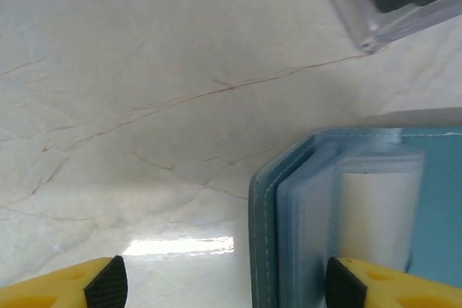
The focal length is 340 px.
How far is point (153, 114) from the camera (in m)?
0.130
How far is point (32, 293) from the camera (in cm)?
6.9
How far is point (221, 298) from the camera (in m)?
0.147
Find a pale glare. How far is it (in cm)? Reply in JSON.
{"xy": [178, 244], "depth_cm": 14.1}
